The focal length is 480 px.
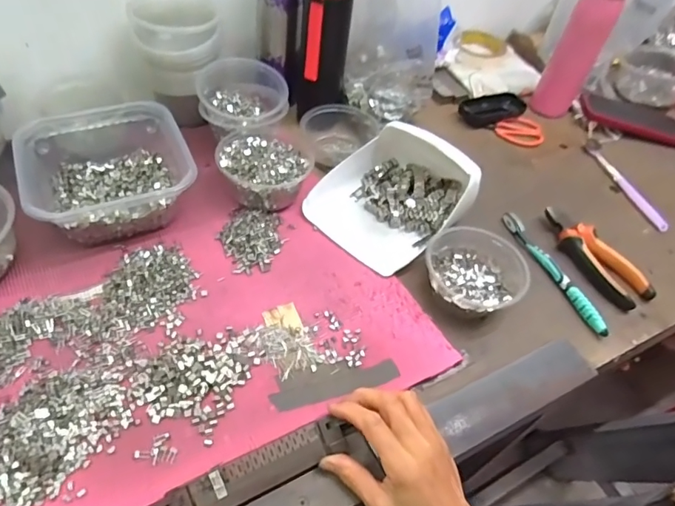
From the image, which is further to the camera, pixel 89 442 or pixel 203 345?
pixel 203 345

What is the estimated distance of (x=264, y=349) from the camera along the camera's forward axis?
0.459 meters

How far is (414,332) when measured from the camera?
1.638ft

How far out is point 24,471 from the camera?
35.5 cm

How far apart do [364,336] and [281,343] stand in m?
0.084

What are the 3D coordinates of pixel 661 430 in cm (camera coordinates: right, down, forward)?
(52.1, 28.8, 81.1)

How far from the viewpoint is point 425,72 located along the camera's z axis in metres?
0.688

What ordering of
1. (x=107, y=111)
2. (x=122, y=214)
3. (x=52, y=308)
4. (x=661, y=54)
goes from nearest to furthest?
1. (x=52, y=308)
2. (x=122, y=214)
3. (x=107, y=111)
4. (x=661, y=54)

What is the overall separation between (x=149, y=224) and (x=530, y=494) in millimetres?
1078

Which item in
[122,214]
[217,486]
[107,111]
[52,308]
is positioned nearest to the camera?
[217,486]

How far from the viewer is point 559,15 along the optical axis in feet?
2.701

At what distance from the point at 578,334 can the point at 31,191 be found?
59.7 centimetres

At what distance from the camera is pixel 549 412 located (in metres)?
1.250

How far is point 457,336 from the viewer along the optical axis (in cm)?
51.5

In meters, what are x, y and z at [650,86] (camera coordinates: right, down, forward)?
(0.551, -0.295, 0.886)

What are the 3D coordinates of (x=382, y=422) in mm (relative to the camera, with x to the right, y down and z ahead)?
(35, 137, 388)

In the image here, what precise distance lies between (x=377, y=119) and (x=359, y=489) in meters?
0.493

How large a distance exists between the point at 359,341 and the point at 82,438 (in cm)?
26.1

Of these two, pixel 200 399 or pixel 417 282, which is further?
pixel 417 282

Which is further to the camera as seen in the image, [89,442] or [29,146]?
[29,146]

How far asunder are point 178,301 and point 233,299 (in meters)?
0.056

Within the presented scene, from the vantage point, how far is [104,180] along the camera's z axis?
56.9cm

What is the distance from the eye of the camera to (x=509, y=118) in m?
0.790
